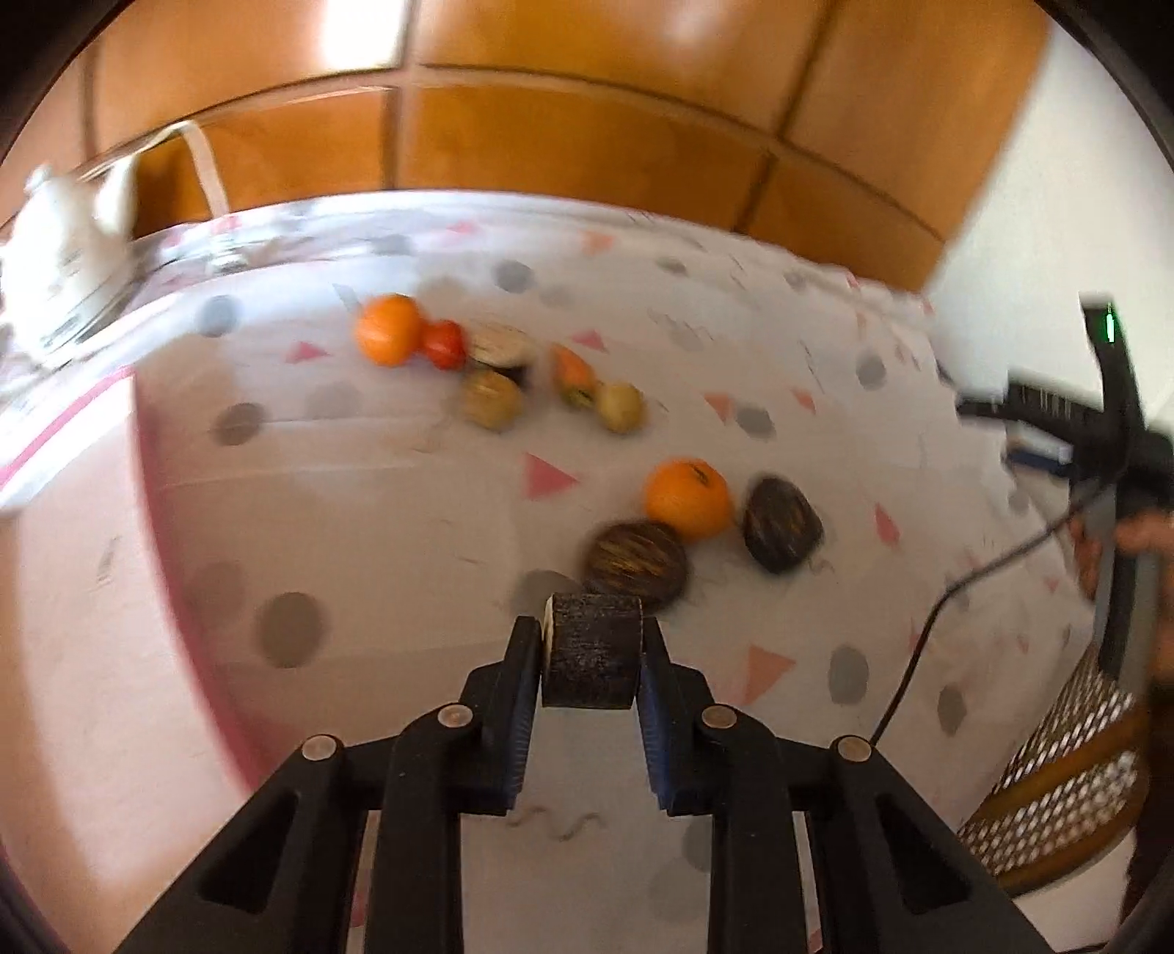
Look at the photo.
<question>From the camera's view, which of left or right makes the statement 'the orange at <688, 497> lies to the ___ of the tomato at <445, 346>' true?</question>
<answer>Right.</answer>
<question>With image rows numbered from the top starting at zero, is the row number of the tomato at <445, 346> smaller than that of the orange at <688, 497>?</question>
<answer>Yes.</answer>
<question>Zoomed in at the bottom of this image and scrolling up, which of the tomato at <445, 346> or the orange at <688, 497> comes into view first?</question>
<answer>The orange.</answer>
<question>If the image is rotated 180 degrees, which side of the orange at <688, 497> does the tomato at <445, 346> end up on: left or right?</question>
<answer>Right.</answer>
